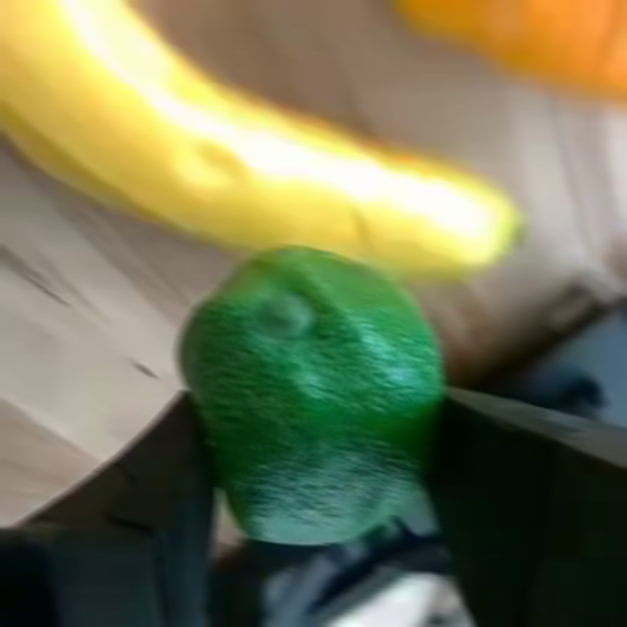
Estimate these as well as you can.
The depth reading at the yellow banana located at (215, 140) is eleven centimetres.
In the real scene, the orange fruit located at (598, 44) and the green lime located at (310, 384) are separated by nine centimetres, point to point.
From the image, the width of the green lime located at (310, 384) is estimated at four centimetres.
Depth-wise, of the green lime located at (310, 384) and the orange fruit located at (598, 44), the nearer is the green lime.
